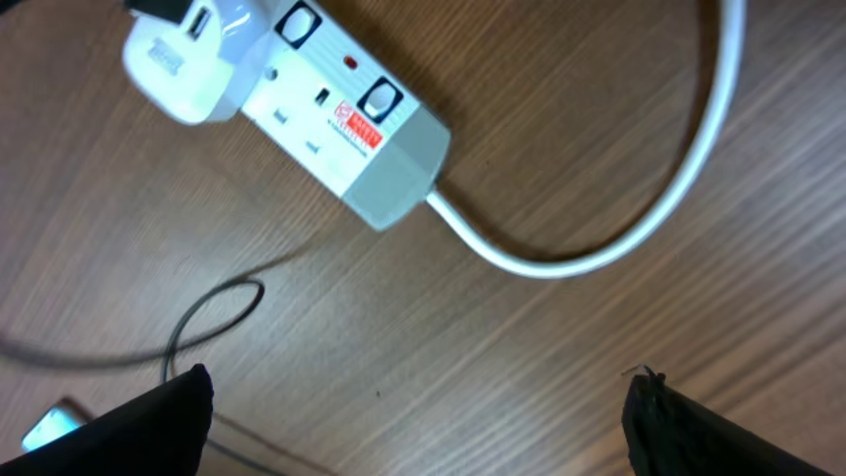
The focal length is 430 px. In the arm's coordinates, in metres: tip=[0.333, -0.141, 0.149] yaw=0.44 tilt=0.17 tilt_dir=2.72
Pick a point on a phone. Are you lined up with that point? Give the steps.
Phone: at (66, 417)
Spot straight below the gripper: (451, 219)
Error right in the image: about -0.304 m
Error up in the image: about -0.177 m
Image right, in the arm's axes = (cos(yaw), sin(yaw)) = (cos(0.44), sin(0.44)) = (0.905, 0.426)
Image up, in the arm's axes = (-sin(yaw), cos(yaw)) = (-0.426, 0.905)
Move = error right * image right + error up * image up = -0.304 * (0.905, 0.426) + (-0.177) * (-0.426, 0.905) = (-0.200, -0.290) m
Goal = tip + move = (0.333, -0.141) + (-0.200, -0.290) = (0.133, -0.431) m
Length of the move = sqrt((-0.200)^2 + (-0.290)^2) = 0.352 m
Lined up (within 0.02 m)? 0.352 >= 0.02, so no
